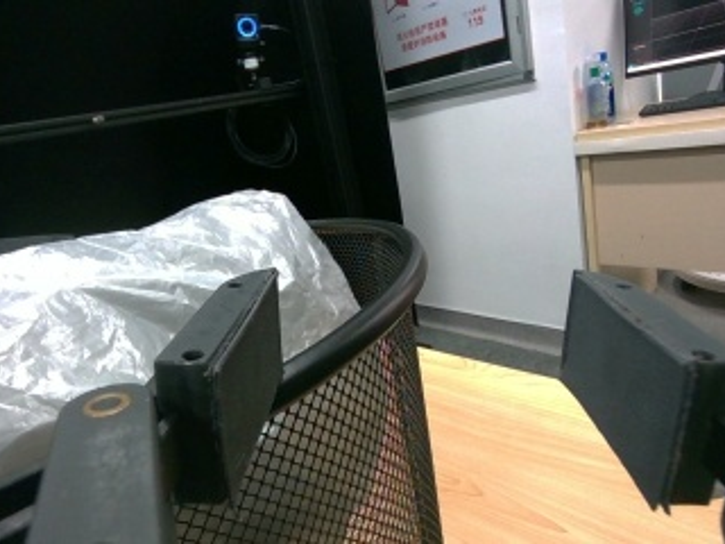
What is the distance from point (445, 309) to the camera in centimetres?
204.0

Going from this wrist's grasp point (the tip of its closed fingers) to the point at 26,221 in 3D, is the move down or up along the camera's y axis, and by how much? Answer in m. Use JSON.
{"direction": "up", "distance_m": 0.132}

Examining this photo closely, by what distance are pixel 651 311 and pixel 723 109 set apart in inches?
63.59

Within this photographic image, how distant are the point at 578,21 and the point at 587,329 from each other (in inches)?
63.16

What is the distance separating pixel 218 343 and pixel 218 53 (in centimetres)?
163.5

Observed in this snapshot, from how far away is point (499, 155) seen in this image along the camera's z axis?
5.307 feet

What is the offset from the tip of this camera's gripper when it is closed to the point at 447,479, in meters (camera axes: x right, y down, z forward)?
(0.064, 0.180, 0.330)

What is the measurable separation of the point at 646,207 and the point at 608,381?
1512 millimetres

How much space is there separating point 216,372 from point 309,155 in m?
1.727

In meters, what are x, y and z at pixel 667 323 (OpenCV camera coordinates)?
(0.045, 0.008, 0.071)

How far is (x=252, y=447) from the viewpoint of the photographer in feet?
0.275

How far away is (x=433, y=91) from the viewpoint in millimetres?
1679

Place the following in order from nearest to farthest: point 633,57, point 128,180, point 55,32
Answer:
point 55,32 → point 128,180 → point 633,57

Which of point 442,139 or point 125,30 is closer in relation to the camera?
point 125,30

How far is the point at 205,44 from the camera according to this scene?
147.2 cm

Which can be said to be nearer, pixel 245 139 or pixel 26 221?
pixel 26 221

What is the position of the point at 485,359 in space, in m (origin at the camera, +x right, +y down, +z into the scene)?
(0.445, 0.313, 1.750)

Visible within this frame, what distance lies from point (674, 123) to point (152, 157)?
144.4 centimetres

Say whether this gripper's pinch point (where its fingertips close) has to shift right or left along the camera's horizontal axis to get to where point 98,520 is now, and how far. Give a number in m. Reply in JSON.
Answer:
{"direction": "left", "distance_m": 0.037}

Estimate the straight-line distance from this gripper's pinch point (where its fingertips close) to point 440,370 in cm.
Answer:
52.8

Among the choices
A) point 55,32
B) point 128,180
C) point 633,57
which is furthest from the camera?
point 633,57

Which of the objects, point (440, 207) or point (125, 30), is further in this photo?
point (440, 207)

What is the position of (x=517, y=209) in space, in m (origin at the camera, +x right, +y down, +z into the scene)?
(0.527, -0.211, 1.646)

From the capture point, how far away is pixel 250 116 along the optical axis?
161.8 cm

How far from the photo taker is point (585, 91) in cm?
143.4

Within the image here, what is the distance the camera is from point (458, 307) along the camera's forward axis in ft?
6.538

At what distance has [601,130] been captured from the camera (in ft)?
4.629
